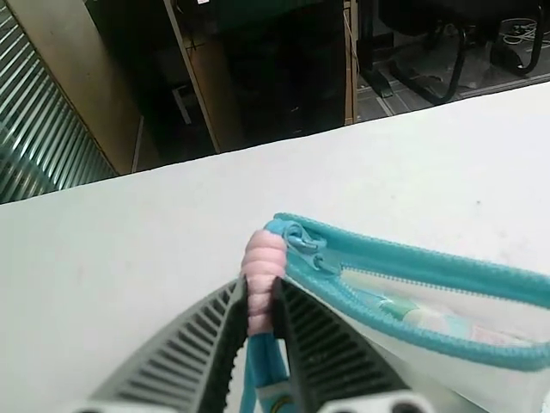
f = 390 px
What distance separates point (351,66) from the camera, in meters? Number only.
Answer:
1.371
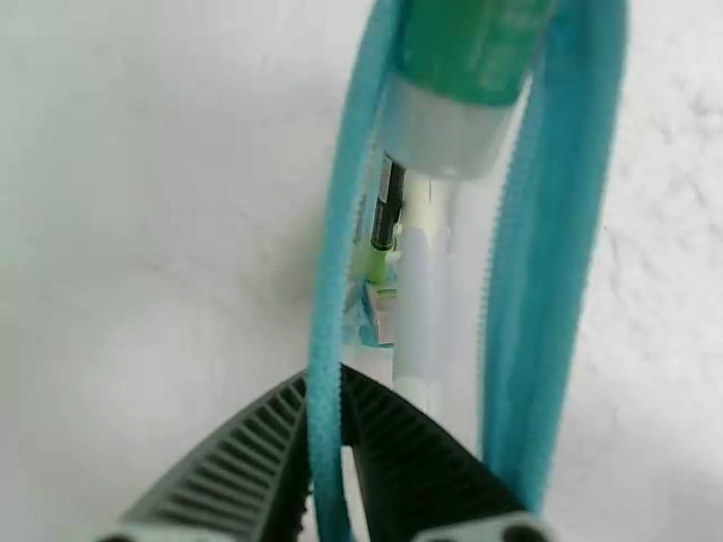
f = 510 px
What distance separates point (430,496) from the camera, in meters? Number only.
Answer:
0.086
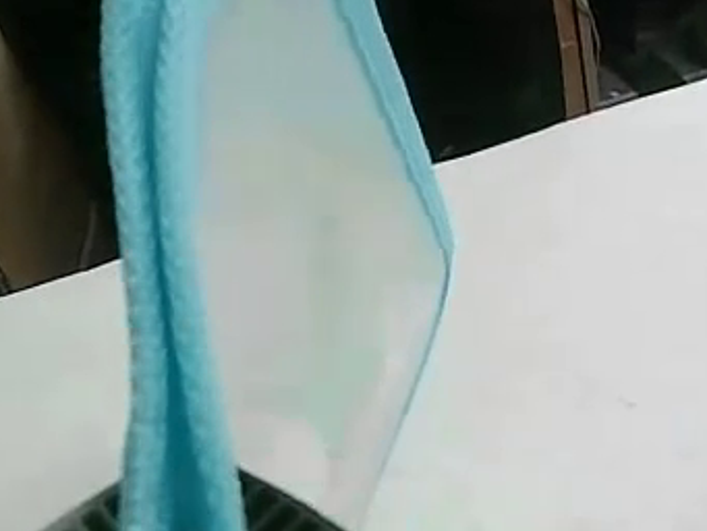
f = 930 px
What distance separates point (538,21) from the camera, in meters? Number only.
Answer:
1.265
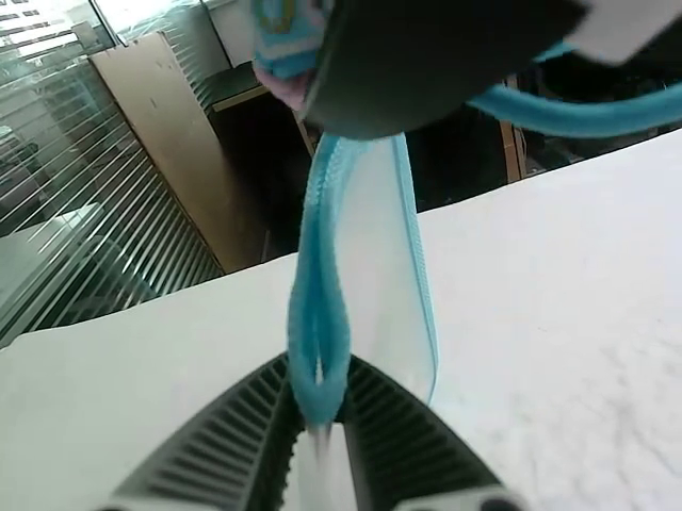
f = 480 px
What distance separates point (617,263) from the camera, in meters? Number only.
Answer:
0.364
